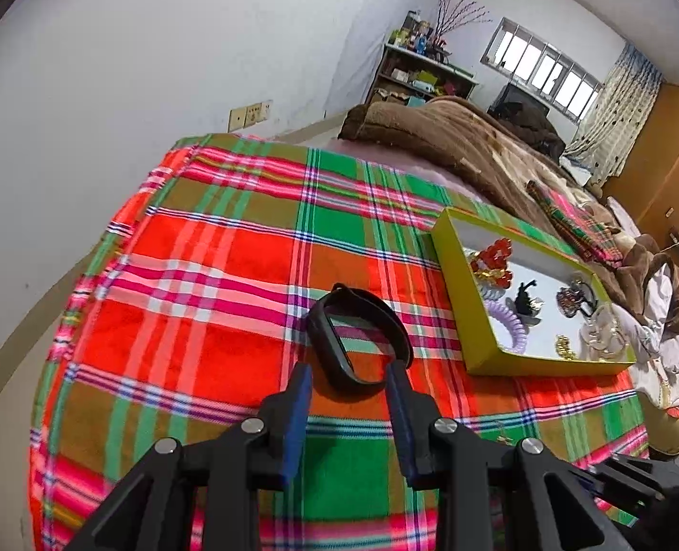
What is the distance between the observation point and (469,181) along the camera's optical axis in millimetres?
427

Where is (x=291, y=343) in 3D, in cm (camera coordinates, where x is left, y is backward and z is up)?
(2.7, -15.9, -3.7)

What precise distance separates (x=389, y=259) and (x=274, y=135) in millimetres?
1254

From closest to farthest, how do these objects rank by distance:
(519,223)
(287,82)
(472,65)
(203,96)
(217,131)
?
(519,223) → (203,96) → (217,131) → (287,82) → (472,65)

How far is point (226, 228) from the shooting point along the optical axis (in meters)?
0.20

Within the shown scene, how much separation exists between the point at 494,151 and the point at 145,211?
2.570 ft

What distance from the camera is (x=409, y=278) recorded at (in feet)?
0.73

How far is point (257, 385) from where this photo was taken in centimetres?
13.7

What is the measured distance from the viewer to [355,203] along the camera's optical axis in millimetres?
276

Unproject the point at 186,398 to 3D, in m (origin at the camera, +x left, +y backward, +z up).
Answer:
(0.075, -0.120, -0.058)

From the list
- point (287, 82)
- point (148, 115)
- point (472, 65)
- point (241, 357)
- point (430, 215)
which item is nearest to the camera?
point (241, 357)

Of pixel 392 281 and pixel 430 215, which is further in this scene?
pixel 430 215

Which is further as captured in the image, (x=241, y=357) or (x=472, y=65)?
(x=472, y=65)

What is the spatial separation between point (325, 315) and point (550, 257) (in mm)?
297

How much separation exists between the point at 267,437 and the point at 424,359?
0.419 ft

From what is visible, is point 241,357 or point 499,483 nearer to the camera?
point 499,483

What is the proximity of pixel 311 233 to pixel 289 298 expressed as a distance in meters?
0.07

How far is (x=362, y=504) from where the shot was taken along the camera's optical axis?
0.11 m

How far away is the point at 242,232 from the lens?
20.4 cm

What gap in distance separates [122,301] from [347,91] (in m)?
1.95

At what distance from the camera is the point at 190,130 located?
0.77 m

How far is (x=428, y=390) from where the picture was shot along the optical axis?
162 millimetres

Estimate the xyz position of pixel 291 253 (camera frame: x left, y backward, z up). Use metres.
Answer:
(0.033, -0.205, 0.015)
